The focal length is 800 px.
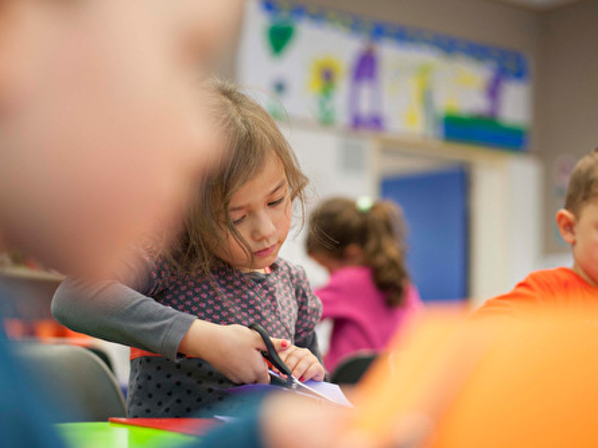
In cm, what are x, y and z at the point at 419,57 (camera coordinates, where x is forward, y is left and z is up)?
(523, -78, 109)

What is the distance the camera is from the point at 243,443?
337 millimetres

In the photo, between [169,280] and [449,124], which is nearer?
[169,280]

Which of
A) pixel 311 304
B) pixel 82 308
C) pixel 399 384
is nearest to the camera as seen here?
pixel 399 384

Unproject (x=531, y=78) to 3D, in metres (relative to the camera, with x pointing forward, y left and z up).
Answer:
(5.78, -1.66, 1.04)

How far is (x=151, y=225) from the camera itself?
0.37 m

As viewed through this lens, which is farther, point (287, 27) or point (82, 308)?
point (287, 27)

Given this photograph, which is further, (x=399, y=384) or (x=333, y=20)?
(x=333, y=20)

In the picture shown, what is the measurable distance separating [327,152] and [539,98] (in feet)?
6.26

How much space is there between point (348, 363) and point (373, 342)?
706mm

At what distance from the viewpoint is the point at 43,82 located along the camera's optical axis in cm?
33

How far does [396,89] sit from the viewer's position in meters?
5.13

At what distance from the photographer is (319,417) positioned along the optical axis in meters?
0.32

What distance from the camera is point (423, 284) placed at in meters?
7.56

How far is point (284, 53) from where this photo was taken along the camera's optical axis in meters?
4.71

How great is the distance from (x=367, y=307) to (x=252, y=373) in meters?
1.65

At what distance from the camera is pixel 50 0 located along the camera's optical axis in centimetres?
33

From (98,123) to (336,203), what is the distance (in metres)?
2.40

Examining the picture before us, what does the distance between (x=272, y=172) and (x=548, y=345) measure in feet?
2.38

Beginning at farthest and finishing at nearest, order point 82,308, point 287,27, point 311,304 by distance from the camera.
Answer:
point 287,27, point 311,304, point 82,308

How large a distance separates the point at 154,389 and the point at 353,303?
156cm

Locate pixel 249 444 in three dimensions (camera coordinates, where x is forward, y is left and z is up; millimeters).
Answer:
(336, 21, -93)

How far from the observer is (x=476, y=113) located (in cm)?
545
